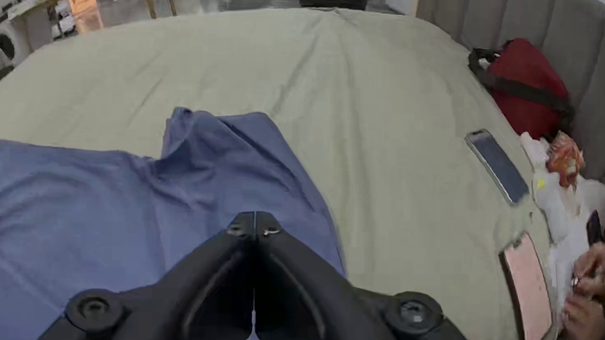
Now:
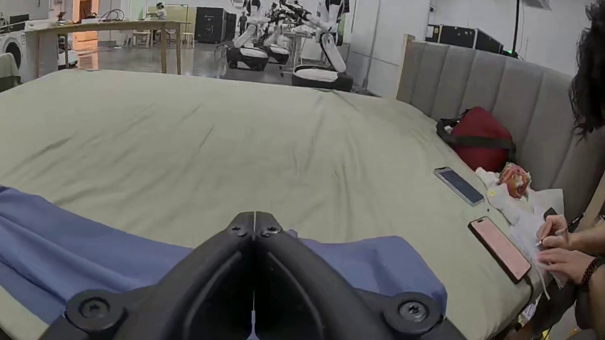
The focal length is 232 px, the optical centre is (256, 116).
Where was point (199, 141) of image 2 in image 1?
[129, 119]
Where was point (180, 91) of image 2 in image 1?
[142, 43]
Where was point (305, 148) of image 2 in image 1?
[268, 110]
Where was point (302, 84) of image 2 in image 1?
[309, 4]
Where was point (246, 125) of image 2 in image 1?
[197, 80]
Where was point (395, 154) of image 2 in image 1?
[410, 107]
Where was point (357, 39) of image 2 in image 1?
out of view
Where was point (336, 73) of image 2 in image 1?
out of view
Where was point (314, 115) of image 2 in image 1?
[300, 48]
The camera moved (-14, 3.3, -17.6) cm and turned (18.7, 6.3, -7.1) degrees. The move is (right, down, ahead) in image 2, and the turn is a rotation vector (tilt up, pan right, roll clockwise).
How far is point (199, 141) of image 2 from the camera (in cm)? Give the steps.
In image 1: (129, 119)
Lens distortion: too large to triangulate
Depth: about 49.8 cm
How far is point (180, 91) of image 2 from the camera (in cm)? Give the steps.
In image 1: (142, 43)
Lens distortion: too large to triangulate
Depth: about 86.4 cm
